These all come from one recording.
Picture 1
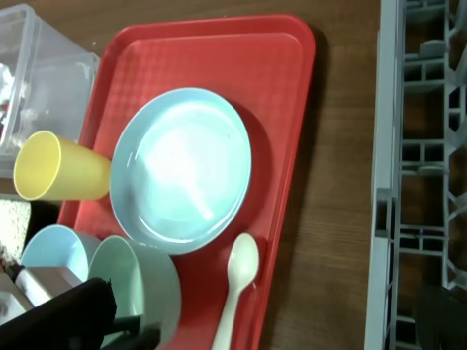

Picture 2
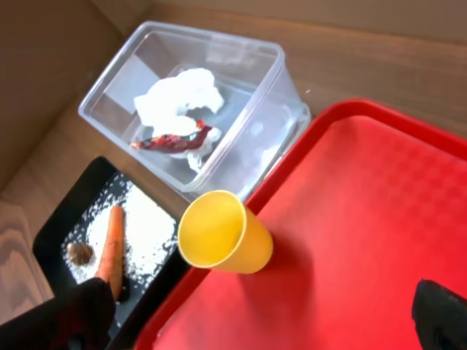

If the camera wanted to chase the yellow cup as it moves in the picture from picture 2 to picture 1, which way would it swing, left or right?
Left.
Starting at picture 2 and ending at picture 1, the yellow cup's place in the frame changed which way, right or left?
Left.
